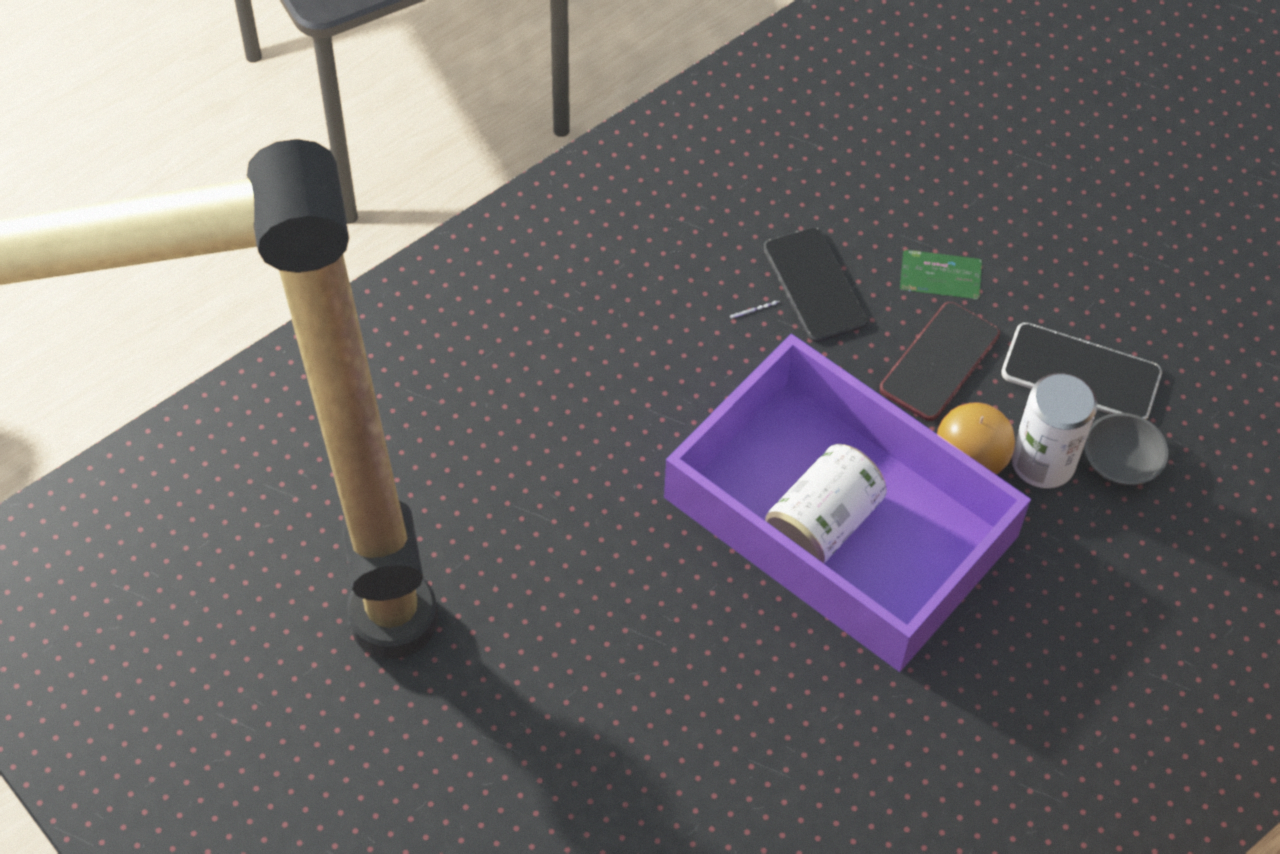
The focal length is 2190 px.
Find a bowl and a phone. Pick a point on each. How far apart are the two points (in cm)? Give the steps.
Bowl: pixel (1126, 449), depth ≈ 227.4 cm
Phone: pixel (1086, 361), depth ≈ 232.7 cm
Difference across the image ≈ 9.8 cm
Depth difference = 232.7 - 227.4 = 5.3 cm
Distance = sqrt(difference across the image^2 + depth difference^2) = sqrt(9.8^2 + 5.3^2) = 11.1 cm
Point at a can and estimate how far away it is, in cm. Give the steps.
Location: (1054, 430)
Edges: (1022, 420), (1084, 441)
Size in the image = sqrt((1084 - 1022)^2 + (441 - 420)^2) = 65 px
Actual size ≈ 6.3 cm
Depth = focal length * actual size / size in the image = 2190 * 6.3 / 65 = 212.3 cm
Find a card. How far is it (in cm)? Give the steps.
Location: (941, 274)
Edges: (902, 269), (979, 279)
Size in the image = sqrt((979 - 902)^2 + (279 - 269)^2) = 78 px
Actual size ≈ 8.5 cm
Depth = focal length * actual size / size in the image = 2190 * 8.5 / 78 = 238.7 cm
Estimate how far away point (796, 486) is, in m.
2.175
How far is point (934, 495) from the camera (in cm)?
224.2
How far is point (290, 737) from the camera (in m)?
2.090
